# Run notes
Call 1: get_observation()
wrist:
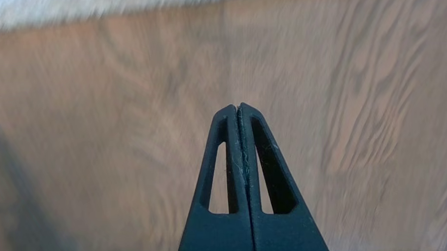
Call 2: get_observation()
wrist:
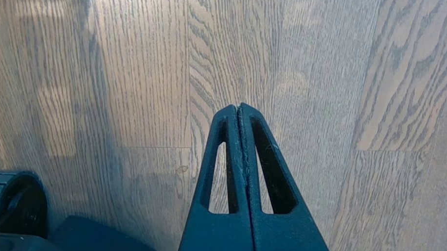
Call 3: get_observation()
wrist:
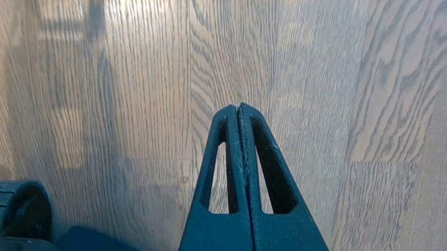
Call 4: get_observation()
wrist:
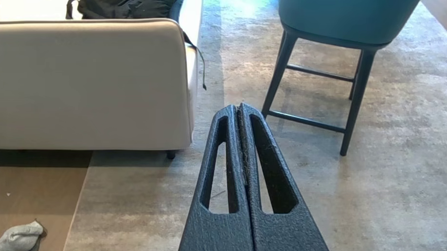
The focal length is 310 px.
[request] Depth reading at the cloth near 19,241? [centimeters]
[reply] It's roughly 99.9 centimetres from the lens.
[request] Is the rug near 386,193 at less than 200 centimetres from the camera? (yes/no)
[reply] yes
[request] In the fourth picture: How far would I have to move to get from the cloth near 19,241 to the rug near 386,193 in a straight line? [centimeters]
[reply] 132.9 centimetres
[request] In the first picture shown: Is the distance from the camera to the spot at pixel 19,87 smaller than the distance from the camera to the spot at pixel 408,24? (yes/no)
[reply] yes
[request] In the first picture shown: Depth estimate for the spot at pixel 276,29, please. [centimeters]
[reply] Depth: 33.5 centimetres.
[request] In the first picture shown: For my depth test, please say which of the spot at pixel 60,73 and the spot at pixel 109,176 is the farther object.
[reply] It's the spot at pixel 109,176.
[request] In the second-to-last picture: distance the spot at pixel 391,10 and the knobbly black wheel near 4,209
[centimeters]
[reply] Approximately 60.7 centimetres.
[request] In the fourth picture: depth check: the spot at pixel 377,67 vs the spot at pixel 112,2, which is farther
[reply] I'd go with the spot at pixel 377,67.
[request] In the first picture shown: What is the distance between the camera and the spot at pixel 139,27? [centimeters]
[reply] I'd estimate 30.3 centimetres.
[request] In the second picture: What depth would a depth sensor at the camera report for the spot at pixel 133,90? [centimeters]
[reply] That's 45.8 centimetres.
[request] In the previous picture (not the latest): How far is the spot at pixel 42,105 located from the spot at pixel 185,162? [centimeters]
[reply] About 24.4 centimetres, straight-line.
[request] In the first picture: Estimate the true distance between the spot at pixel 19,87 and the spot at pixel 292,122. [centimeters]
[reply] The distance is about 30.8 centimetres.
